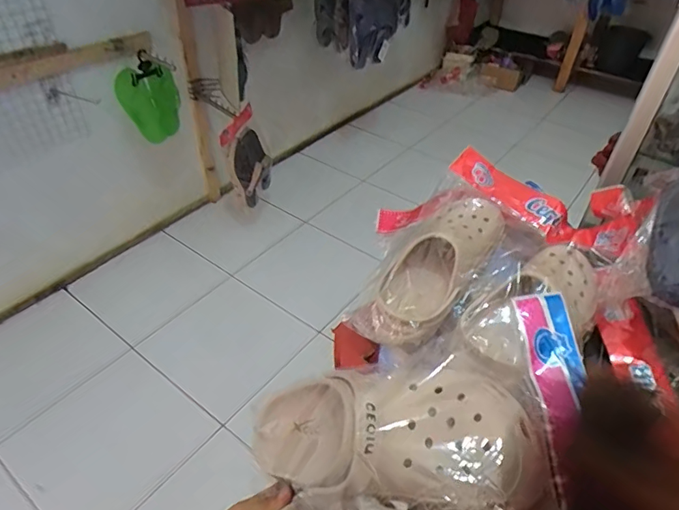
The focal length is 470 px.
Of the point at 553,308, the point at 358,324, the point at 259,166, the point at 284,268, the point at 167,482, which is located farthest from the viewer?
the point at 284,268

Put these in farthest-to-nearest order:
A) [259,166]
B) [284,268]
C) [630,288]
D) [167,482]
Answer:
[284,268] > [259,166] > [167,482] > [630,288]

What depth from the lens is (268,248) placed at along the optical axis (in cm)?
188.3

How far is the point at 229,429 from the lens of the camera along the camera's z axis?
4.132 ft

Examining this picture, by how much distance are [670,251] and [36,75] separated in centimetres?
161.3

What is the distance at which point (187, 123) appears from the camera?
5.439 feet

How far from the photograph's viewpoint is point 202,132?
1.744 meters

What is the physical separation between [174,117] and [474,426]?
154.0 centimetres

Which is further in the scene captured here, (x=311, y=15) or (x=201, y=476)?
(x=311, y=15)

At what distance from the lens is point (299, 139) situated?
236.3cm

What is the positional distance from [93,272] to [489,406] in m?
1.755

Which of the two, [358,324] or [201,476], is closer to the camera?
[358,324]

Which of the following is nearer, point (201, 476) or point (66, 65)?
point (201, 476)

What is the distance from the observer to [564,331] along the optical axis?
1.173ft

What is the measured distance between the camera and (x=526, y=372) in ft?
1.144

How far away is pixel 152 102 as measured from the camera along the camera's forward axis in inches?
58.50

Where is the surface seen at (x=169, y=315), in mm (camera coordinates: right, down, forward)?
(-659, 233, 1820)

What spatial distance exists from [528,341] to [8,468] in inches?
58.86

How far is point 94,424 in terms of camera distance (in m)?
1.404

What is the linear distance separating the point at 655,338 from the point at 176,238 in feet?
5.520

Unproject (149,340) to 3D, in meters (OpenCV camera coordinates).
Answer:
(-0.611, 0.276, 1.513)

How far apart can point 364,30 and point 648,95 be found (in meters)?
1.347

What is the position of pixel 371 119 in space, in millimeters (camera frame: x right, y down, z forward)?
(178, -760, 2646)
